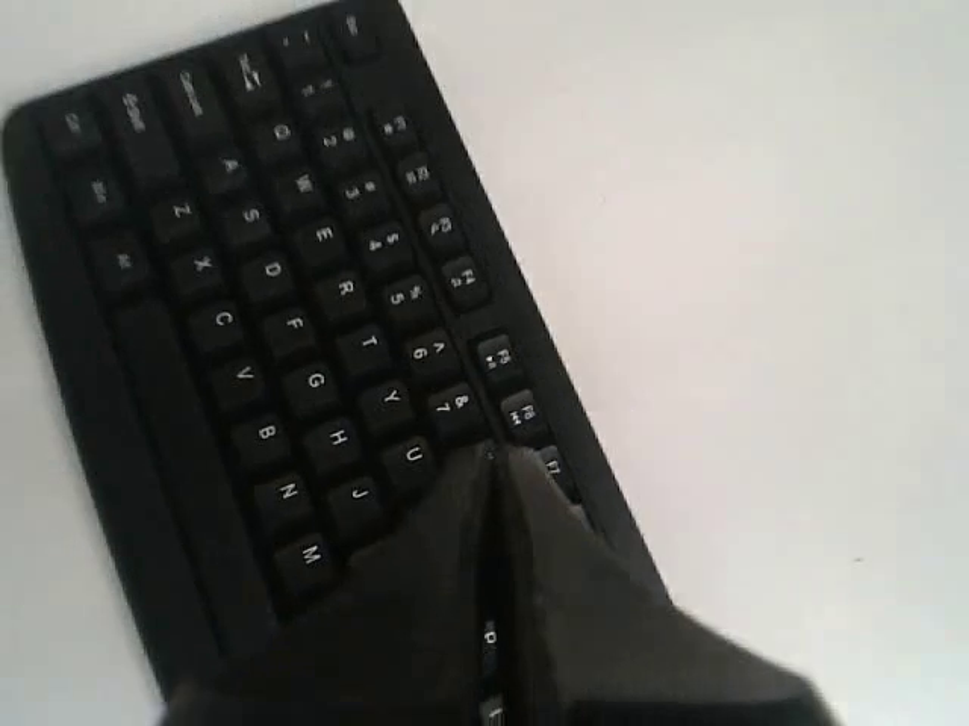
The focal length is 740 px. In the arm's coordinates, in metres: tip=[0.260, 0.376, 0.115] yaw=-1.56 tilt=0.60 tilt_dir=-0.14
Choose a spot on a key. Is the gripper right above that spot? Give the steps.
Key: pixel (330, 445)
Going straight down, the gripper lands at: (439, 525)
Error right in the image ≈ -0.034 m
Error up in the image ≈ 0.023 m
Image right, in the arm's axes = (cos(yaw), sin(yaw)) = (cos(-1.56), sin(-1.56)) = (0.011, -1.000)
Image up, in the arm's axes = (-sin(yaw), cos(yaw)) = (1.000, 0.011)
Move = error right × image right + error up × image up = -0.034 × (0.011, -1.000) + 0.023 × (1.000, 0.011) = (0.023, 0.034) m
Goal = tip + move = (0.260, 0.376) + (0.023, 0.034) = (0.283, 0.410) m
Length of the move = √(0.023² + 0.034²) = 0.041 m
Lined up (within 0.02 m)? 0.041 ≥ 0.02, so no
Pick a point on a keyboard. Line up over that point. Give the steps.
Keyboard: pixel (288, 309)
Going straight down, the gripper lands at: (439, 525)
Error right in the image ≈ -0.049 m
Error up in the image ≈ 0.066 m
Image right, in the arm's axes = (cos(yaw), sin(yaw)) = (cos(-1.56), sin(-1.56)) = (0.011, -1.000)
Image up, in the arm's axes = (-sin(yaw), cos(yaw)) = (1.000, 0.011)
Move = error right × image right + error up × image up = -0.049 × (0.011, -1.000) + 0.066 × (1.000, 0.011) = (0.065, 0.050) m
Goal = tip + move = (0.260, 0.376) + (0.065, 0.050) = (0.325, 0.426) m
Length of the move = √(0.065² + 0.050²) = 0.082 m
Lined up to begin with (within 0.02 m)? 0.082 ≥ 0.02, so no
